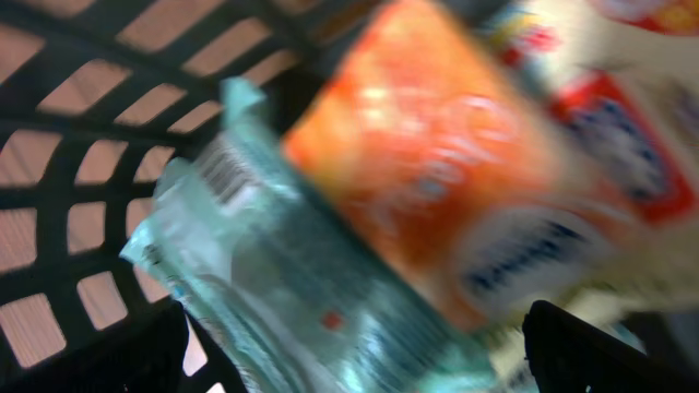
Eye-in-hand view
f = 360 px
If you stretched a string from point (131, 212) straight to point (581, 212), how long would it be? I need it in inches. 6.0 in
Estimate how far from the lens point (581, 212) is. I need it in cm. 8.4 cm
